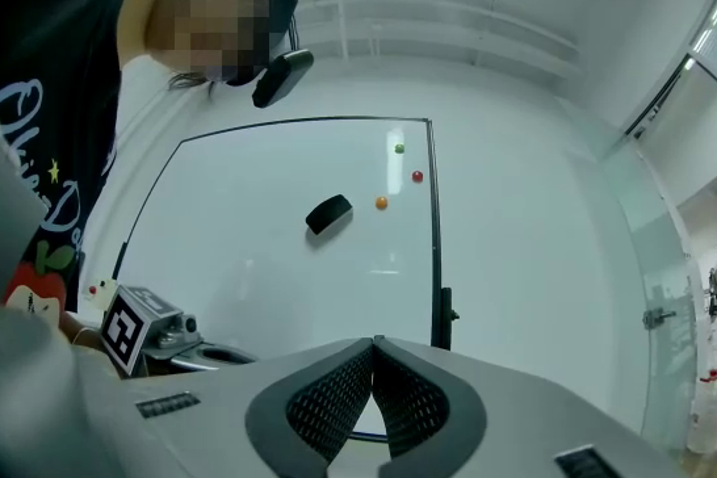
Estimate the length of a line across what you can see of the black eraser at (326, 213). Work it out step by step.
Real size ≈ 10.3 cm
Edges: (309, 226), (346, 199)
Apparent size = √((346 - 309)² + (226 - 199)²) = 46 px
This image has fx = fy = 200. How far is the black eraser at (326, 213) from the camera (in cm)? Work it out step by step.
Distance = focal length · real size / apparent size = 200 · 10.3 / 46 = 44.8 cm
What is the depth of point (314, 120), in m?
0.624
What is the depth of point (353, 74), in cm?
132.2
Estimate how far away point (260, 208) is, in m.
0.490
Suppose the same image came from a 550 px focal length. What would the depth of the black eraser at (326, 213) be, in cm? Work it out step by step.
Distance = focal length · real size / apparent size = 550 · 10.3 / 46 = 123.2 cm
